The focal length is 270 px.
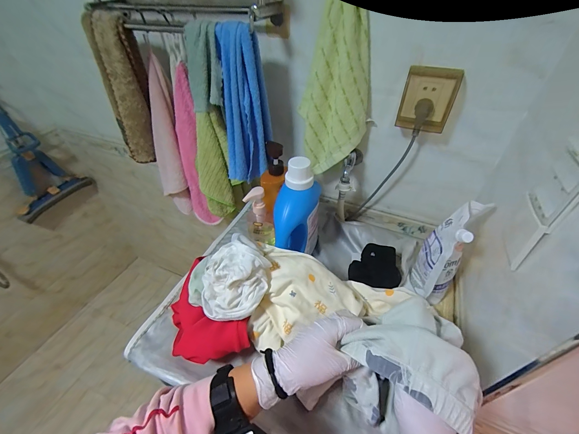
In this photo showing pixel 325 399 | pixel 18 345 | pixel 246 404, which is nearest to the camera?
pixel 246 404

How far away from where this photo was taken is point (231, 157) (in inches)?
26.55

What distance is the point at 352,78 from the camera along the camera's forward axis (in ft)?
1.82

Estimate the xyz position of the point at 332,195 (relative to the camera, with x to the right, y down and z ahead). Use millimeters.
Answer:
(137, -69, 855)

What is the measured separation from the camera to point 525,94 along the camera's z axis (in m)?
0.50

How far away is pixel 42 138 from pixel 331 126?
1.30m

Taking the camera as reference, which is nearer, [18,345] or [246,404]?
[246,404]

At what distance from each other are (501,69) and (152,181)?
131.0 cm

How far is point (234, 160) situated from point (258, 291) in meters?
0.35

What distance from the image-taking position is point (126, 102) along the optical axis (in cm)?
72.2

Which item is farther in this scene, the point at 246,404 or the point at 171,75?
the point at 171,75

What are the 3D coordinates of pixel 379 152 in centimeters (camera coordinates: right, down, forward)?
(23.3, -16.7, 68.5)

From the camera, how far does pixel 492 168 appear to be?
59.2 cm

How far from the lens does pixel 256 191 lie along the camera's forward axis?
590 millimetres

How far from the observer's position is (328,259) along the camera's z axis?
688 mm

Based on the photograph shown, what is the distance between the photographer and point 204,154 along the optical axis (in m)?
0.75

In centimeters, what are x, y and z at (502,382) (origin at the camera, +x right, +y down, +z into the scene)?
(28.7, 22.2, 35.7)

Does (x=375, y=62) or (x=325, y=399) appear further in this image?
(x=375, y=62)

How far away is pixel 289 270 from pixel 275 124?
0.50 metres

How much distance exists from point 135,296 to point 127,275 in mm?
179

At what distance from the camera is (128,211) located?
1.51m

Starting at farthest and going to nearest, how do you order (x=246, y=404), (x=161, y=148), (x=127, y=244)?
1. (x=127, y=244)
2. (x=161, y=148)
3. (x=246, y=404)

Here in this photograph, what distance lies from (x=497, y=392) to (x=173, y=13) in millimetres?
954
